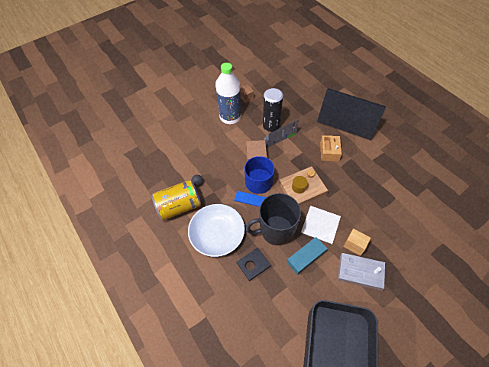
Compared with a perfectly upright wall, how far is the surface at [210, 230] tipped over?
About 90°.

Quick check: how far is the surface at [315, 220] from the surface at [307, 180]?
About 113 mm.

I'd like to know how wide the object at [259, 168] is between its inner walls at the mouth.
About 75 mm.

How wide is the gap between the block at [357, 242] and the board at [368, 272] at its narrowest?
About 9 mm.

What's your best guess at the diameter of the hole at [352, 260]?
About 15 mm.

